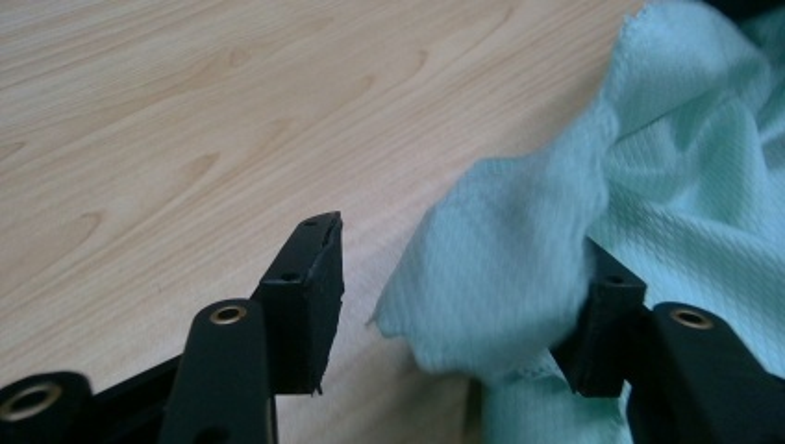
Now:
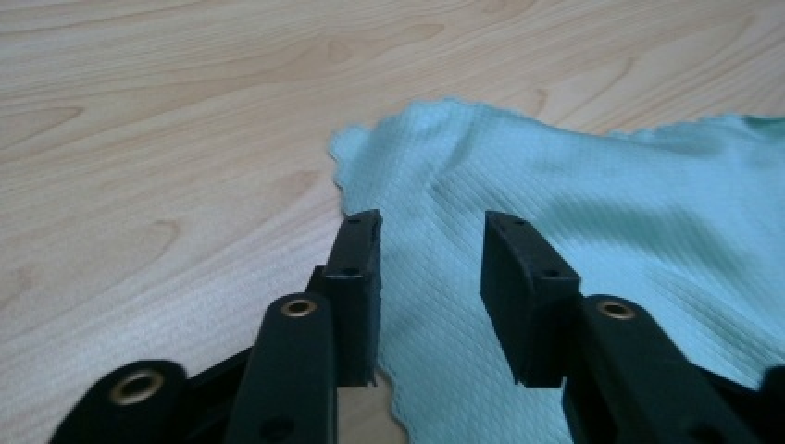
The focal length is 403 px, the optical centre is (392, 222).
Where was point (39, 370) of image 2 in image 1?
out of view
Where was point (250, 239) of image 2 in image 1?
[159, 215]
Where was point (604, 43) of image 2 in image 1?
[486, 0]
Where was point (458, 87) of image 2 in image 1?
[344, 64]
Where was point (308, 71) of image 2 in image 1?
[212, 78]
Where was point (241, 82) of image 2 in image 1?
[155, 98]
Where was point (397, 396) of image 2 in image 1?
hidden
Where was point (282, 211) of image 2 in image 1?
[186, 189]
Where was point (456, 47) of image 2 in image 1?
[344, 32]
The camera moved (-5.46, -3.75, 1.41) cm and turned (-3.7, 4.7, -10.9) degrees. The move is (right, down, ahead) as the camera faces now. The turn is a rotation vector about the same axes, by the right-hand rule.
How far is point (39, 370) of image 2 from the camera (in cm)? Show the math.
In image 1: out of view, so can't triangulate
Depth by eye ≈ 11.0 cm
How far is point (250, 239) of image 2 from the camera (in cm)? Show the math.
In image 1: (159, 215)
Lens distortion: small
Without the rotation = (159, 215) rotated by (3.7, -4.7, 10.9) degrees = (119, 138)
Disparity in x = 119 - 250 = -131 px
Pixels from centre = 119 - 392 = -273 px
Depth = (focal length * move right - pixels from centre * move ahead) / disparity = (403 * (-5.46) - (-273) * 1.41) / (-131) = (-2200.38 - (-384.93)) / (-131) = -1815.45 / (-131) = 13.9 cm
